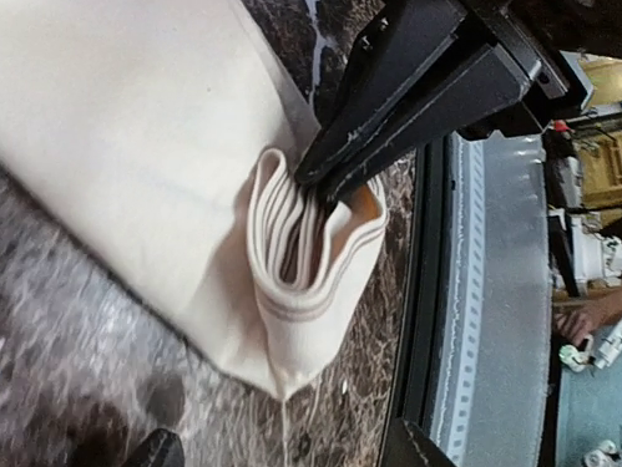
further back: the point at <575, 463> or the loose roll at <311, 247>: the point at <575, 463>
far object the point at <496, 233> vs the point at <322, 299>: the point at <496, 233>
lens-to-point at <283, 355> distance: 12.9 cm
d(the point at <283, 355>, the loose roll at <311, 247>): 3.5 cm
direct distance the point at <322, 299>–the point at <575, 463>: 94.6 cm
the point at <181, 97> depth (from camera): 11.1 cm
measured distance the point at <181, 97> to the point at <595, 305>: 98.8 cm
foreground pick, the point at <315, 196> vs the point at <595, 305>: the point at <315, 196>
